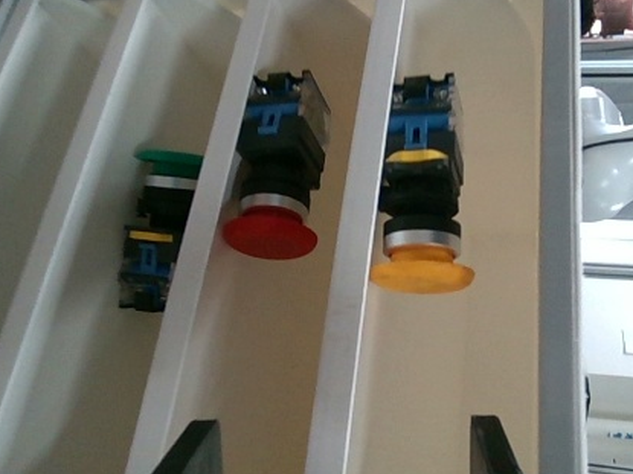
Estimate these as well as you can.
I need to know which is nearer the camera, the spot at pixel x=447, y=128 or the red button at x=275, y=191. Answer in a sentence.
Of the spot at pixel x=447, y=128 and the red button at x=275, y=191, the one in front from the camera's view is the spot at pixel x=447, y=128.
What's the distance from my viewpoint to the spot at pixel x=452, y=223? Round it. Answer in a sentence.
In this image, the depth of the spot at pixel x=452, y=223 is roughly 21 cm.
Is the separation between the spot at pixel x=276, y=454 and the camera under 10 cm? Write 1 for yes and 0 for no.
0
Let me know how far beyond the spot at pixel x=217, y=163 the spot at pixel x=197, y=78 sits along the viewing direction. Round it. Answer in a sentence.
The depth offset of the spot at pixel x=197, y=78 relative to the spot at pixel x=217, y=163 is 8 cm.
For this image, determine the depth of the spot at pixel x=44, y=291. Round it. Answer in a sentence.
Relative to the camera, the spot at pixel x=44, y=291 sits at a depth of 25 cm.
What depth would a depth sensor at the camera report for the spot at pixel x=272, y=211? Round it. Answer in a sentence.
The estimated depth of the spot at pixel x=272, y=211 from the camera is 24 cm.
